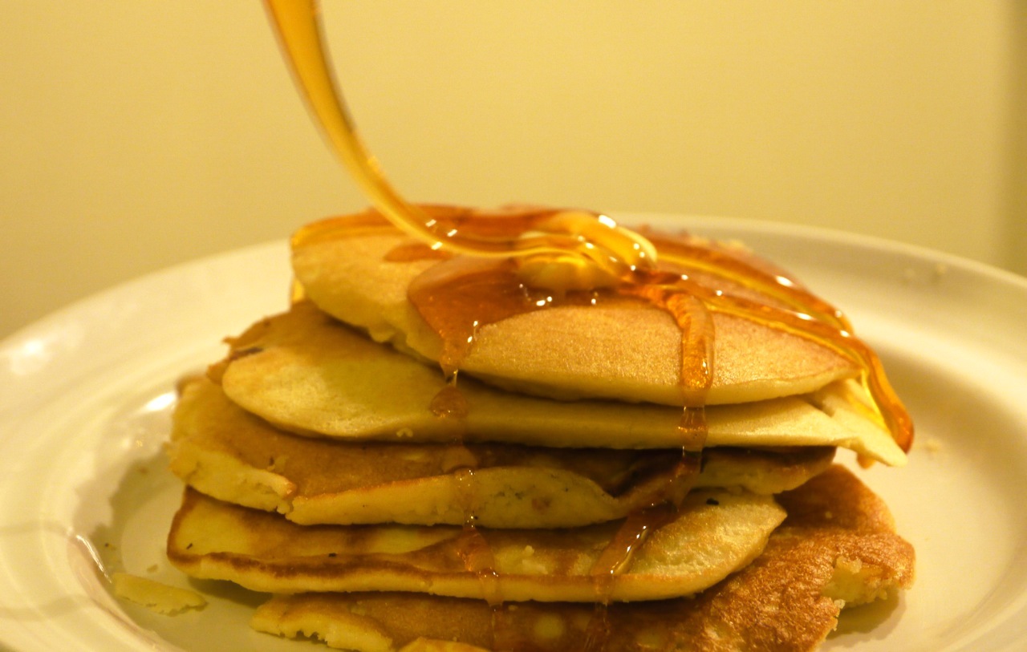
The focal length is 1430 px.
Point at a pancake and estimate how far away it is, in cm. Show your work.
Pixel: (402, 394)
Edges: (212, 374), (905, 456)
Span in pixels = √((905 - 212)² + (456 - 374)²) = 698 px
Real span ≈ 11.0 cm
Depth = focal length × real span / span in pixels = 1430 × 11.0 / 698 = 22.5 cm
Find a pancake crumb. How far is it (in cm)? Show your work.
Pixel: (155, 594)
Edges: (111, 581), (204, 606)
Span in pixels = √((204 - 111)² + (606 - 581)²) = 96 px
Real span ≈ 1.5 cm
Depth = focal length × real span / span in pixels = 1430 × 1.5 / 96 = 22.3 cm
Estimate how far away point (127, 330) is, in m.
0.293
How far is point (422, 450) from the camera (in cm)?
22.3
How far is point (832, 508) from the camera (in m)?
0.239
